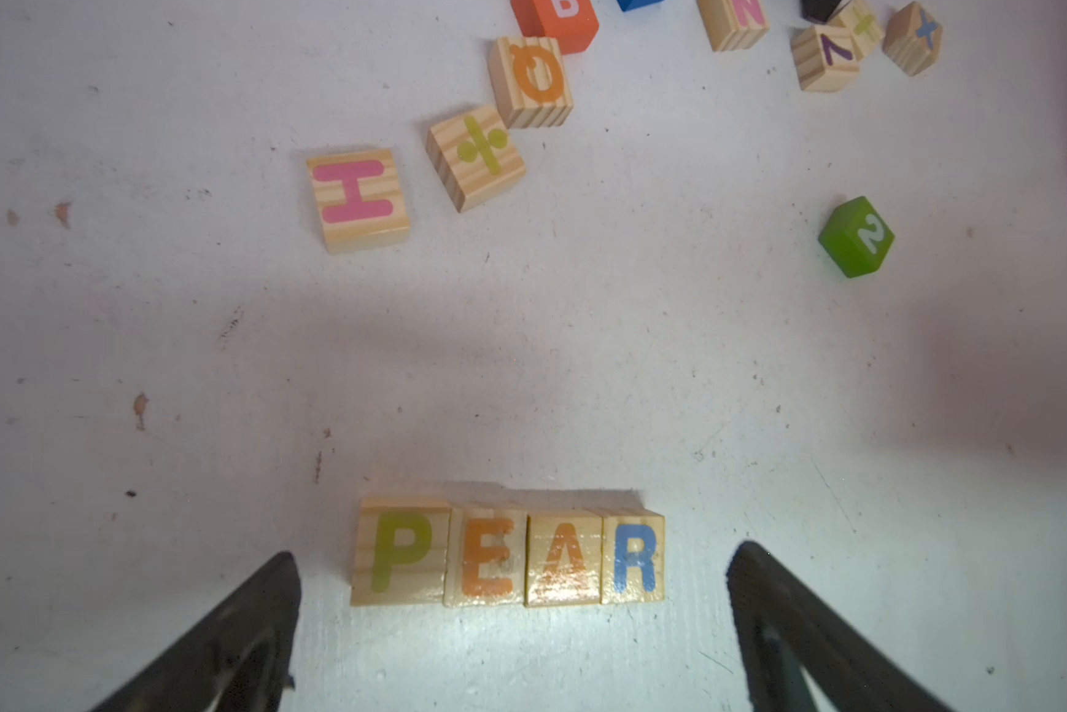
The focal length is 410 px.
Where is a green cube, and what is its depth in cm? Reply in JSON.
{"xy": [854, 238], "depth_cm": 22.2}
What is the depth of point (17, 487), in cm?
11.9
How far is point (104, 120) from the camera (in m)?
0.14
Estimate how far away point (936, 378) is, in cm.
25.0
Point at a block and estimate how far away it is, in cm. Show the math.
Location: (473, 153)
Edges: (438, 174), (509, 137)
Span in pixels = √((509 - 438)² + (174 - 137)²) = 80 px
Physical span ≈ 3.1 cm
Depth = focal length × physical span / span in pixels = 410 × 3.1 / 80 = 15.9 cm
